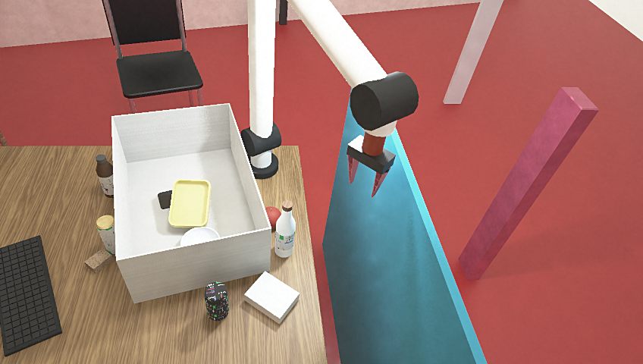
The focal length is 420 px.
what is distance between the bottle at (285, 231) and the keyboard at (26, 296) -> 0.74 metres.
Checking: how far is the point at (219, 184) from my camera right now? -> 1.56 metres.
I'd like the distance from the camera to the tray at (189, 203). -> 1.42 metres.
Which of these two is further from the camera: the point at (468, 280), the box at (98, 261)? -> The point at (468, 280).
